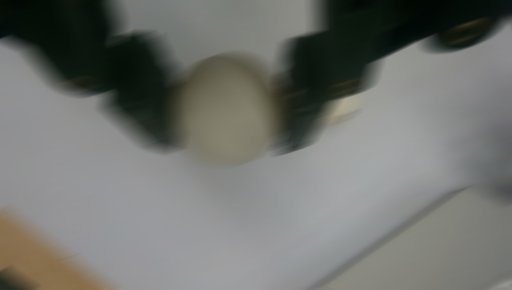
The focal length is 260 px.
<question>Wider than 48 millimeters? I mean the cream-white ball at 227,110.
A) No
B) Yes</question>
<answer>A</answer>
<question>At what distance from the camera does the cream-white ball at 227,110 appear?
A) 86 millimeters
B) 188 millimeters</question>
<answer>A</answer>
